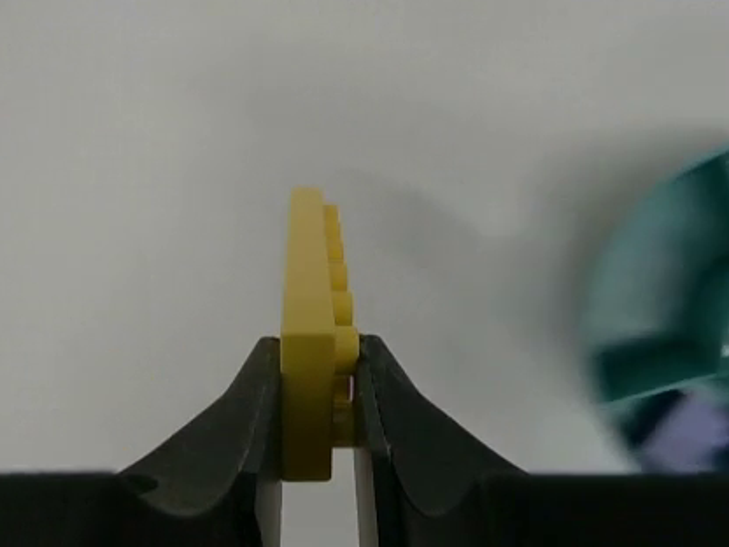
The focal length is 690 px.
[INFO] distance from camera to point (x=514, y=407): 0.352 meters
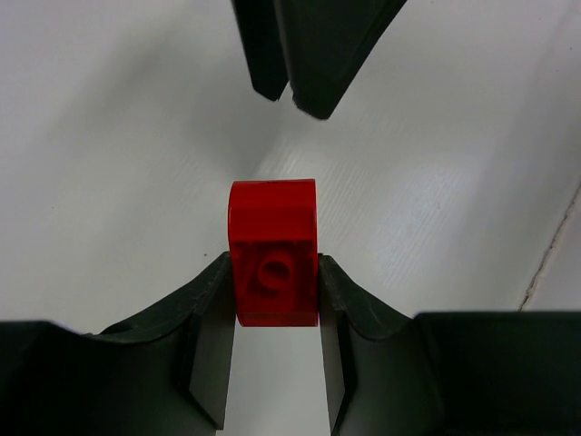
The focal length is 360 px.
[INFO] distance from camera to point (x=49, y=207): 0.288 meters
